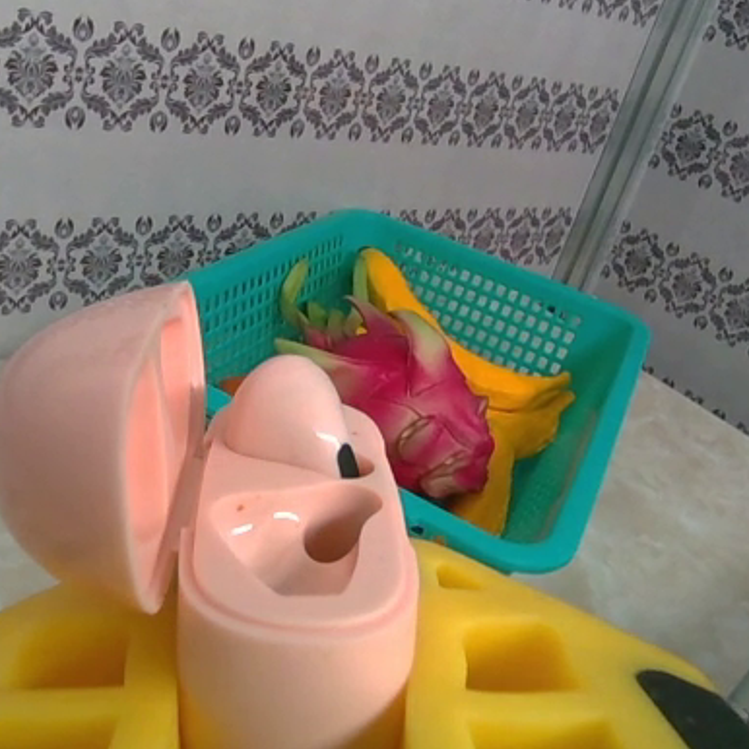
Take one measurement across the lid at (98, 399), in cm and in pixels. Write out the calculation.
Real span ≈ 2.8 cm
Edge pixels: (60, 577), (121, 295)
Span in the image = √((121 - 60)² + (577 - 295)²) = 289 px
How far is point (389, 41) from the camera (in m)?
0.605
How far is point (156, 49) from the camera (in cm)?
50.1
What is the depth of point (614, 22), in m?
0.742
